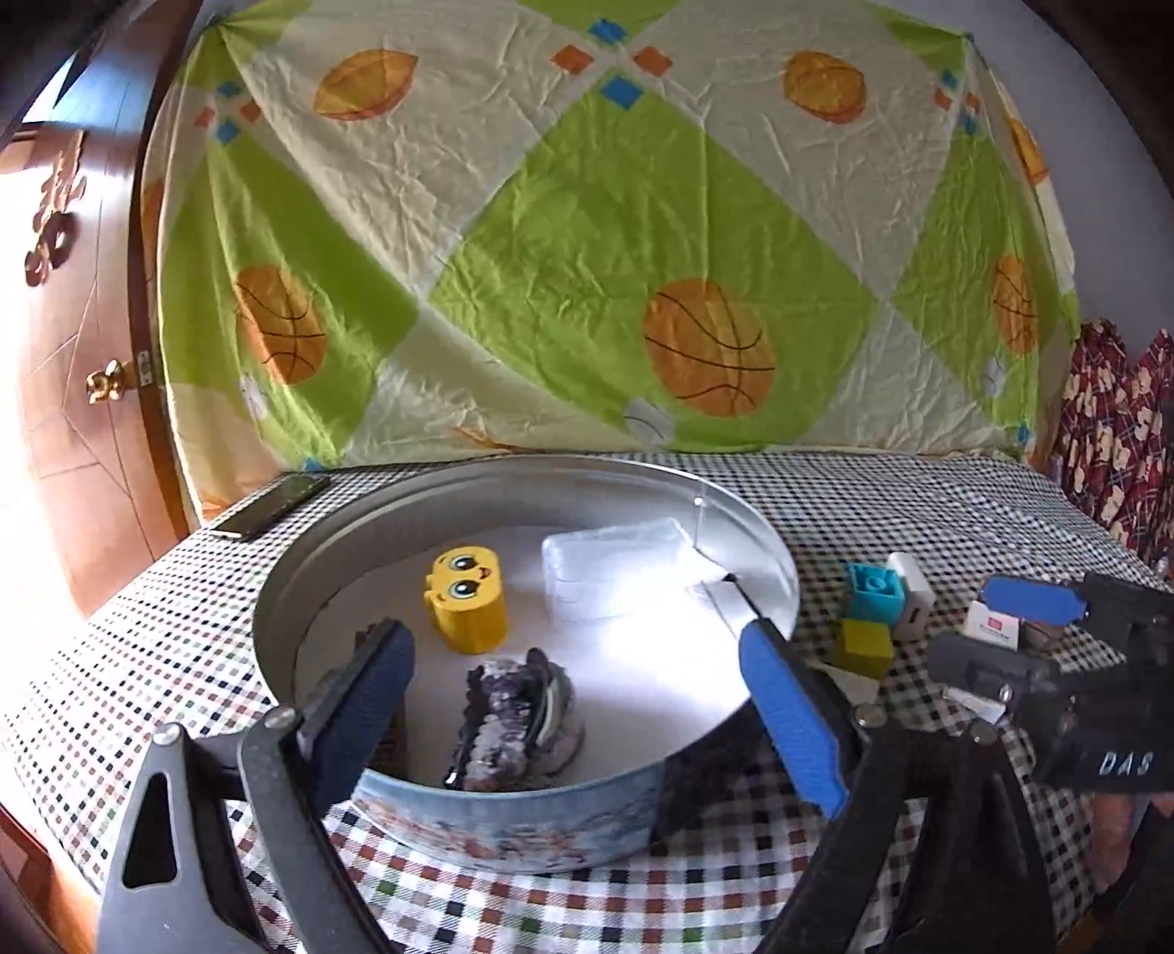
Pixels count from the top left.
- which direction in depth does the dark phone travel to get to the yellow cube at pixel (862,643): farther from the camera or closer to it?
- Closer
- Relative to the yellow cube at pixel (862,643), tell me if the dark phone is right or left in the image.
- Left
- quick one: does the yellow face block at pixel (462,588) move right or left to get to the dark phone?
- Left
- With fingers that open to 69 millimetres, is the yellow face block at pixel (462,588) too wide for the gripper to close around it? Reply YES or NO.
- NO
